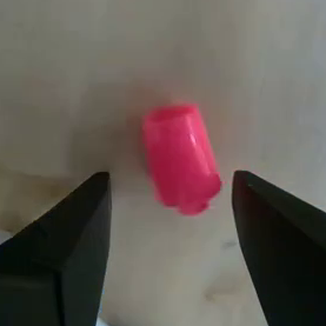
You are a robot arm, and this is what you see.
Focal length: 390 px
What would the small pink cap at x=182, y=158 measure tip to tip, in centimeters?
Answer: About 3.2 centimeters.
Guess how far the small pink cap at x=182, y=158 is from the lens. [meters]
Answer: Depth: 0.102 meters.
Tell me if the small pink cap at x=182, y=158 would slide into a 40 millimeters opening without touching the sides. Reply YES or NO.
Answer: YES
